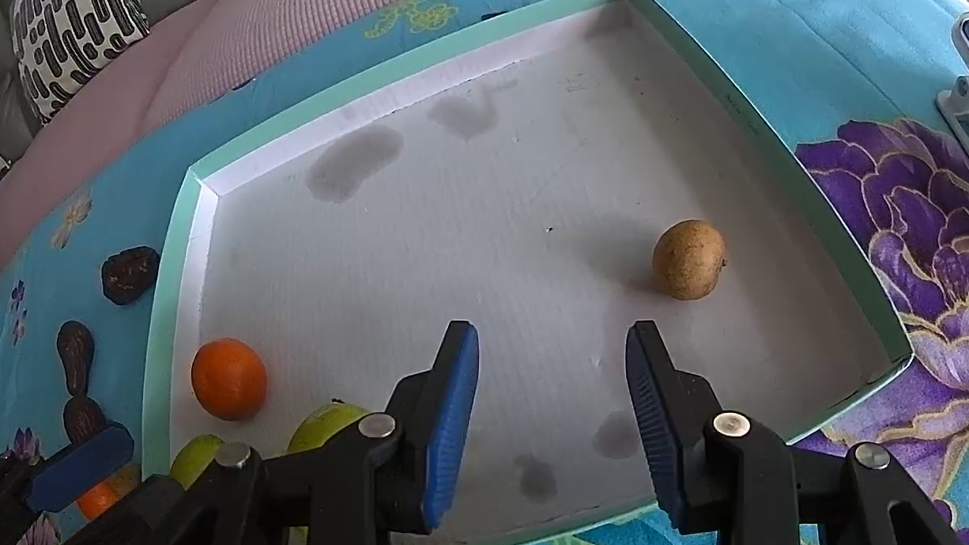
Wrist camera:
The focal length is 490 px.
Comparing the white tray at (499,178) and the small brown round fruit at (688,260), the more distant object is the white tray.
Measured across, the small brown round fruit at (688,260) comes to 23 mm.
